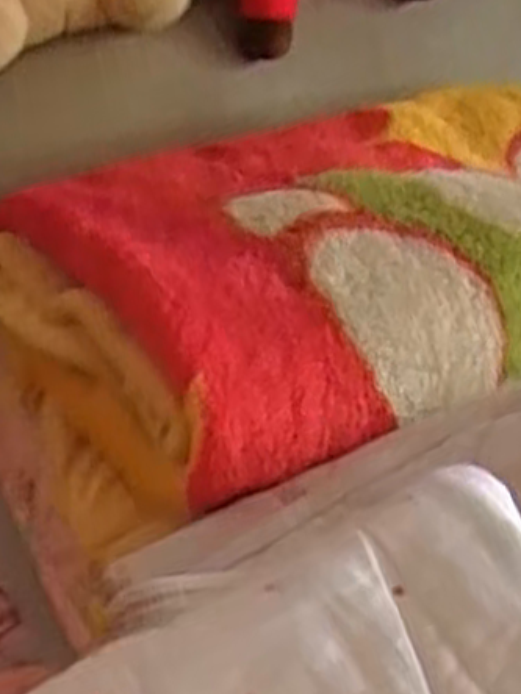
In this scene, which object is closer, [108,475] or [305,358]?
[305,358]

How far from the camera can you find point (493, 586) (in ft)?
1.218

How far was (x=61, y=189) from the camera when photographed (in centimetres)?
72.4

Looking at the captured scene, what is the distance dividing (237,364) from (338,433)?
0.061 metres

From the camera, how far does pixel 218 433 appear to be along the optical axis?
21.46 inches

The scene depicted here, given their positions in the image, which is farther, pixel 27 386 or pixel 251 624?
pixel 27 386

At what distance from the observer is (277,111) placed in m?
0.853

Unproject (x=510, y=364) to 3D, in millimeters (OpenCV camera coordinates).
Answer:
(133, 9, 630)

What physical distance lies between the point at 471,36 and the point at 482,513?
608 millimetres

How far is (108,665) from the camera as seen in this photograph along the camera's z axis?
0.365m

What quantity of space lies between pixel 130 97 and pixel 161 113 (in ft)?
0.084

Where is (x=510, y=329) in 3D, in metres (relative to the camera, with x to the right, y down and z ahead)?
(0.133, -0.010, 0.633)

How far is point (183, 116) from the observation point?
0.824 m

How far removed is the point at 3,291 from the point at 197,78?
233mm

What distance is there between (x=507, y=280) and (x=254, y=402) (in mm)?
174

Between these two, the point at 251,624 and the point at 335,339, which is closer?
the point at 251,624

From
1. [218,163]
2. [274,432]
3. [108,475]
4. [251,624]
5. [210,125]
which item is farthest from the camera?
[210,125]

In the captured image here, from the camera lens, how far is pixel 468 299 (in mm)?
624

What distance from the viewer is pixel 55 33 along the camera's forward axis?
781 mm

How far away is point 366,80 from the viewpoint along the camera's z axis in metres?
0.881

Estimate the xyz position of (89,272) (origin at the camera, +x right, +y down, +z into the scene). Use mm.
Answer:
(-90, -39, 626)

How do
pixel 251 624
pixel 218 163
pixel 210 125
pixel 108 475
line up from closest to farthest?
1. pixel 251 624
2. pixel 108 475
3. pixel 218 163
4. pixel 210 125

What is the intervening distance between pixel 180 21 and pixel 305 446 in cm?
36.8
